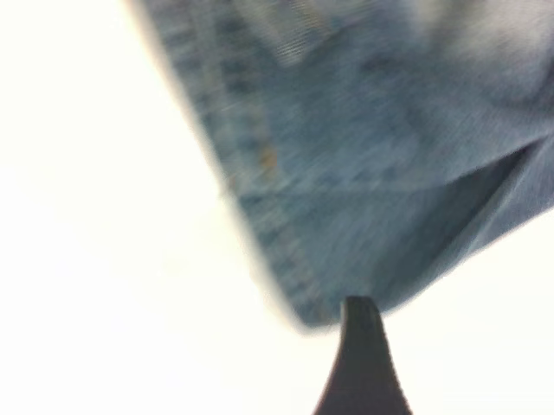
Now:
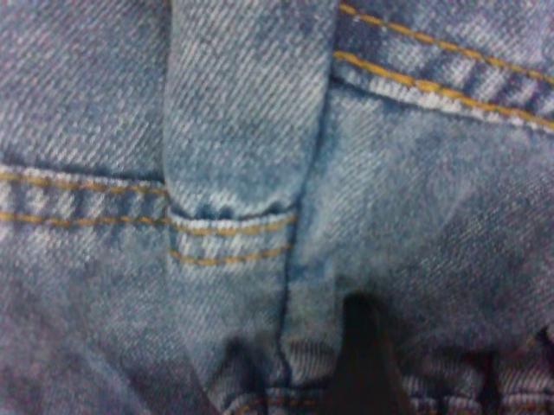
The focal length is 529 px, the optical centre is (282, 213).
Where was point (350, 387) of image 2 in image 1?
on the gripper
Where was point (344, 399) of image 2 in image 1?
on the gripper
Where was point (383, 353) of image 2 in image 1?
on the gripper
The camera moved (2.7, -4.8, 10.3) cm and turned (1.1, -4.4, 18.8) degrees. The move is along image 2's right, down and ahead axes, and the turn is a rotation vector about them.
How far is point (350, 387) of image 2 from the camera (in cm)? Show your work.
In image 1: it moves with the camera, so can't triangulate
Depth by eye ~ 8.8 cm
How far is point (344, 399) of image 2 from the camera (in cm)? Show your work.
In image 1: it moves with the camera, so can't triangulate
Depth by eye ~ 8.4 cm
